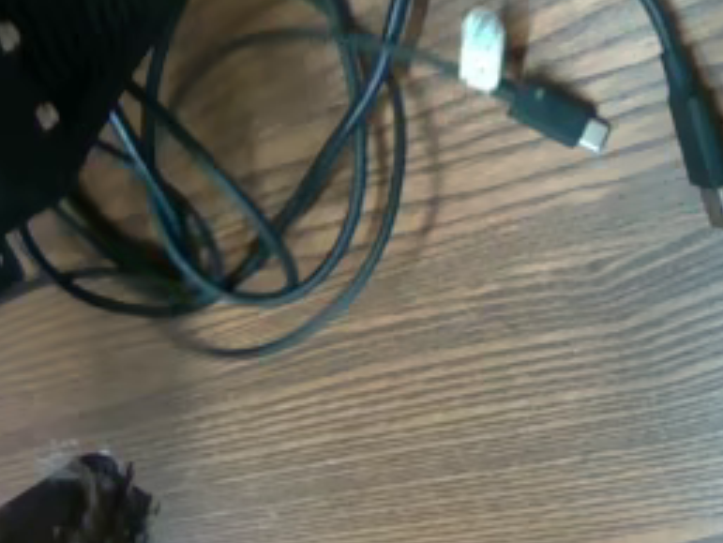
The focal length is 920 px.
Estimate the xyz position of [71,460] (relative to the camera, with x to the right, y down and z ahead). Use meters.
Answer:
(-0.120, 0.079, 0.425)

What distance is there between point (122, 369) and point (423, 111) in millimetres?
180

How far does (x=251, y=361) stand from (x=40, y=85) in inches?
5.69

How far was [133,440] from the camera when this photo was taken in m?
0.40

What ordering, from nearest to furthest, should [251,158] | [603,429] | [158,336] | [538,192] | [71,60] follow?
[71,60]
[538,192]
[603,429]
[251,158]
[158,336]

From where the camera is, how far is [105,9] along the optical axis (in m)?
0.24

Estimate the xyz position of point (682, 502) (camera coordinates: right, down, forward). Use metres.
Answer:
(0.100, 0.072, 0.279)

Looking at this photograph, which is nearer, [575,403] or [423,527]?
[575,403]

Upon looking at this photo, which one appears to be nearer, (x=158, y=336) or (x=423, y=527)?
(x=423, y=527)

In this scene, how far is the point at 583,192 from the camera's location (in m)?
0.26

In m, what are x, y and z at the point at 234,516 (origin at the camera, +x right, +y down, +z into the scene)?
(-0.047, 0.096, 0.386)

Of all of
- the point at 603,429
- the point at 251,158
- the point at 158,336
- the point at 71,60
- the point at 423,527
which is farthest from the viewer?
the point at 158,336

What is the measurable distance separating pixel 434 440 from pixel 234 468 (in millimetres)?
93

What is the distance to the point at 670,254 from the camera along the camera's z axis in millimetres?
249

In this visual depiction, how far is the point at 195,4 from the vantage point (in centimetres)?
29.9

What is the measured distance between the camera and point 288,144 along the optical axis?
0.992 feet

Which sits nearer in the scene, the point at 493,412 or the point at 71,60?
the point at 71,60

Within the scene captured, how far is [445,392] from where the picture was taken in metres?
0.31

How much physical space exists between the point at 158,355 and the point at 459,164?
0.16 m

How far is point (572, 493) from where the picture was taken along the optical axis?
299mm

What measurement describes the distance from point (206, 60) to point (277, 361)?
0.358ft

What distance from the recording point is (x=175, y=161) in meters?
0.33

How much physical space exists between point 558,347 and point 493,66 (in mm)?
89
